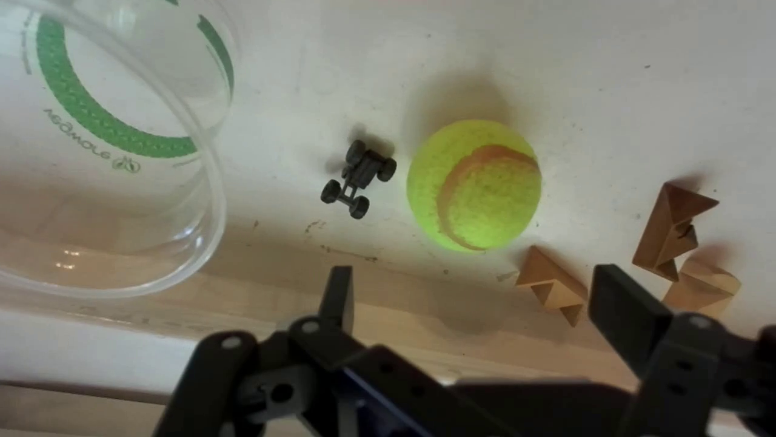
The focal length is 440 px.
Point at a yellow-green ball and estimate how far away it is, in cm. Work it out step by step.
Pixel: (475, 176)
Opposite edges: (407, 185), (540, 185)
Span in the image = 540 − 407 = 133 px
Physical span ≈ 5.8 cm
Distance = focal length × physical span ÷ span in the image = 440 × 5.8 ÷ 133 = 19.2 cm
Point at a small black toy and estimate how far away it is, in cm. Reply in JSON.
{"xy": [367, 165], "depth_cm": 22.7}
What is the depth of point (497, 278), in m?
0.299
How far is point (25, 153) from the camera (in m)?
0.230
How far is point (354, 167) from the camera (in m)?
0.232
